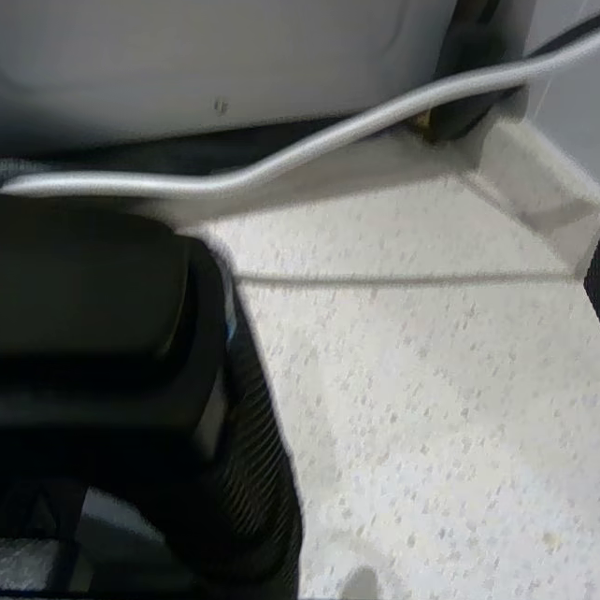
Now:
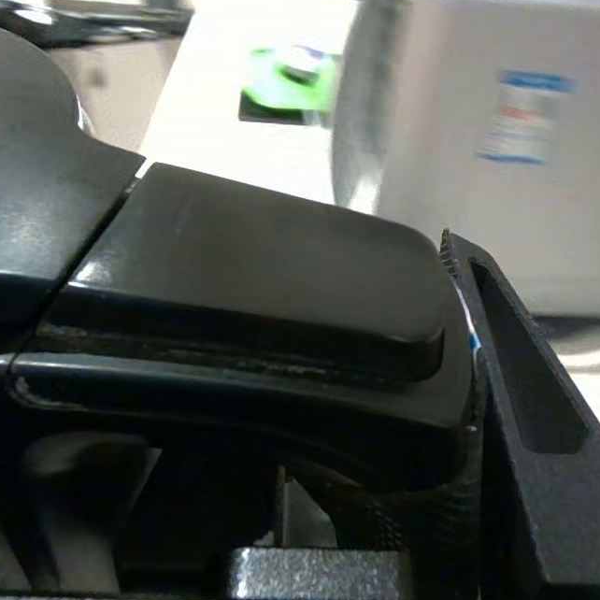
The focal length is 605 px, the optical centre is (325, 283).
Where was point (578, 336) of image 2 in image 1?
[268, 151]
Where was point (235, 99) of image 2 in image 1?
out of view
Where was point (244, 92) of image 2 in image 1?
out of view
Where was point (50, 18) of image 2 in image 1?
out of view
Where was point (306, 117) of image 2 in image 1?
out of view
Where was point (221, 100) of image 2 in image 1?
out of view
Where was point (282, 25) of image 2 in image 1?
out of view
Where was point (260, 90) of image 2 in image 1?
out of view
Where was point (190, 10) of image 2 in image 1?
out of view
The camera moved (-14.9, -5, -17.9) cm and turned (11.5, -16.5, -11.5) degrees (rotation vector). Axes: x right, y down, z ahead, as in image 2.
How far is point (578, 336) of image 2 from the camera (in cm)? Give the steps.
Same point in image 1: (268, 151)
Lens distortion: small
Corrected for the turn = (268, 151) rotated by (-11.5, 16.5, 11.5) degrees = (458, 282)
Disparity in x = 458 - 578 = -120 px
Pixels from centre = 458 - 325 = 133 px
Depth = (focal length · move right - pixels from centre · move ahead) / disparity = (605 · (-14.9) - 133 · (-17.9)) / (-120) = (-9014.5 - (-2380.7)) / (-120) = -6633.8 / (-120) = 55.3 cm
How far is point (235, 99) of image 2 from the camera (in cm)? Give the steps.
Same point in image 1: out of view, so can't triangulate
Estimated depth ≈ 92.5 cm
